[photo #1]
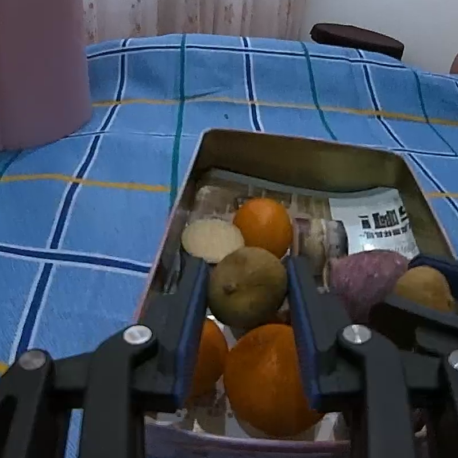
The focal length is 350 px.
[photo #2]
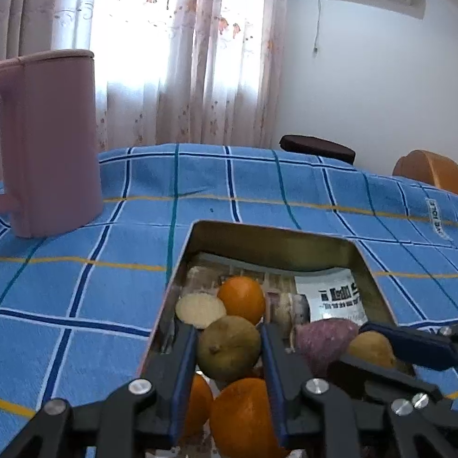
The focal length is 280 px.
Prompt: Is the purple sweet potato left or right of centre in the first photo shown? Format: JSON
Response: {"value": "right"}

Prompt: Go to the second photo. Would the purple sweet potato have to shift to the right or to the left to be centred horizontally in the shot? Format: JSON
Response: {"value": "left"}

